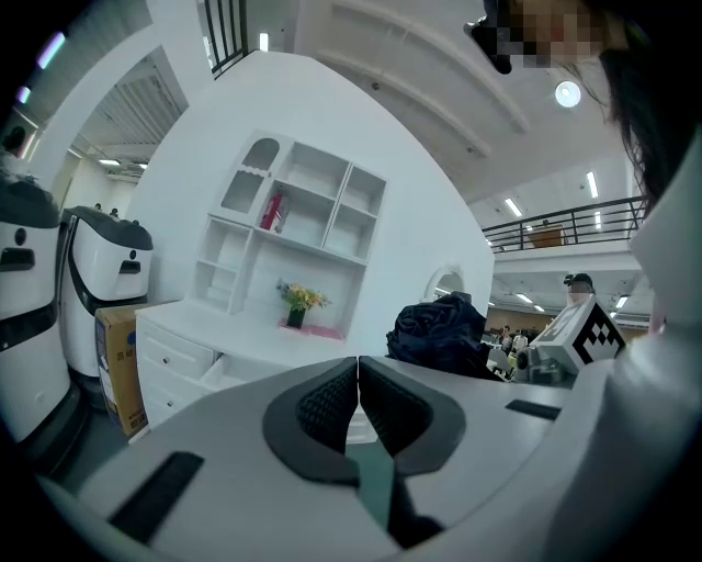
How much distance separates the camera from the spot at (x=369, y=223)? 1133 millimetres
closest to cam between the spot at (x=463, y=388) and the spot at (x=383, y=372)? the spot at (x=463, y=388)
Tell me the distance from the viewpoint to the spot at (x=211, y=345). 450 millimetres
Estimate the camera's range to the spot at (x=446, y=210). 1577 millimetres
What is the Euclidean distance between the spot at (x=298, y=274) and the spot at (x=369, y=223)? 609 millimetres
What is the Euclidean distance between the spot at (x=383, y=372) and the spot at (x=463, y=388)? 42 millimetres
